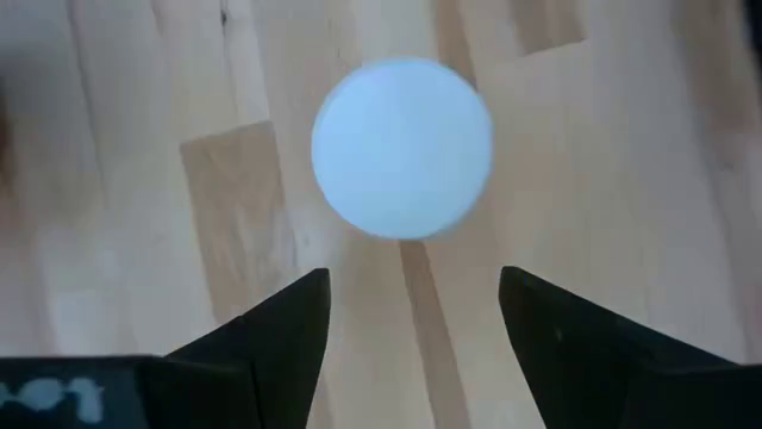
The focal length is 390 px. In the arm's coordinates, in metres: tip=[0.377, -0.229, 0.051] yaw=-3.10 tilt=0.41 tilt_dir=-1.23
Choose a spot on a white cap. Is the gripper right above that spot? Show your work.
White cap: at (404, 148)
Spot straight below the gripper: (425, 267)
Offset right in the picture ≈ -0.003 m
Offset up in the picture ≈ 0.038 m
Picture right, in the arm's axes = (cos(yaw), sin(yaw)) = (cos(-3.10), sin(-3.10)) = (-0.999, -0.042)
Picture up, in the arm's axes = (-sin(yaw), cos(yaw)) = (0.042, -0.999)
Move = offset right × picture right + offset up × picture up = -0.003 × (-0.999, -0.042) + 0.038 × (0.042, -0.999) = (0.005, -0.038) m
New position = tip + move = (0.377, -0.229) + (0.005, -0.038) = (0.382, -0.267) m
Distance to move = √(0.005² + (-0.038)²) = 0.038 m
Lined up (within 0.02 m)? 0.038 ≥ 0.02, so no
